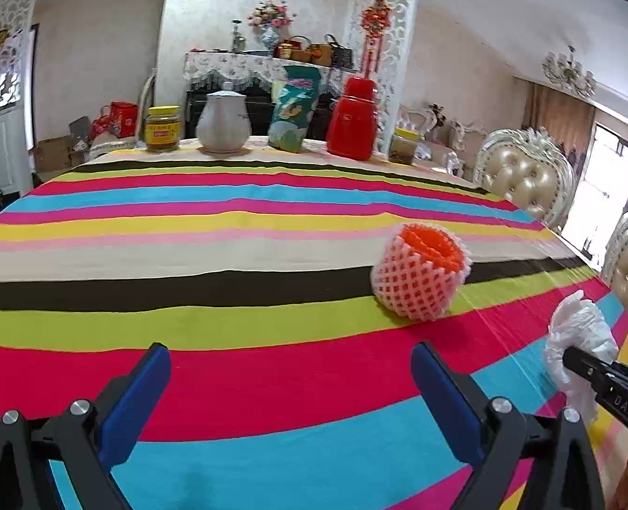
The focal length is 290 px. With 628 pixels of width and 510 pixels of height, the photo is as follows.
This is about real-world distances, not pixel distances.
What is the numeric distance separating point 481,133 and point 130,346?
5.181 metres

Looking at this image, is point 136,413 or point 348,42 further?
point 348,42

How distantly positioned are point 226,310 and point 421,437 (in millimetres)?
175

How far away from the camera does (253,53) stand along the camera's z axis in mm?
2021

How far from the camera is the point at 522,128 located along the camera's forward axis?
4260mm

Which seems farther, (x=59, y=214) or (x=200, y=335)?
(x=59, y=214)

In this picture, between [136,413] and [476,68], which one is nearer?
[136,413]

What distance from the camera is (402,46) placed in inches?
74.48

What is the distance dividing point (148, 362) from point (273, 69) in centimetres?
257.8

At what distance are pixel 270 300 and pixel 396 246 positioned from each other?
0.395 feet

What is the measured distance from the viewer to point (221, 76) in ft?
6.287

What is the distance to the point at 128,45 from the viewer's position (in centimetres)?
214.1

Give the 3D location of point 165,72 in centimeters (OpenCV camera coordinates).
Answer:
(-124.2, -159.9, 190.1)

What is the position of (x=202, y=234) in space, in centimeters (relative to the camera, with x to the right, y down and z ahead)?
(-12.7, -2.4, 31.5)

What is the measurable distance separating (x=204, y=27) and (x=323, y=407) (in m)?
2.844

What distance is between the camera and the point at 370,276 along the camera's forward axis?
30.4 cm

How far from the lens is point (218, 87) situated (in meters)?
1.956

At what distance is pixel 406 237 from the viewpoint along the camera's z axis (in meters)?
0.256

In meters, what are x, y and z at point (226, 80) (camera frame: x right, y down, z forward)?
(-0.669, -1.412, 1.956)

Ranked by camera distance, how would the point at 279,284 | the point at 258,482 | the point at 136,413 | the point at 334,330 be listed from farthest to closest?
the point at 279,284, the point at 334,330, the point at 258,482, the point at 136,413

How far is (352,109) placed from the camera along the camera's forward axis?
28.57 inches

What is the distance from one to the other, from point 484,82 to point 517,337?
5016mm

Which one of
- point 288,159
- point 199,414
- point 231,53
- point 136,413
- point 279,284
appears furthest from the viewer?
point 231,53
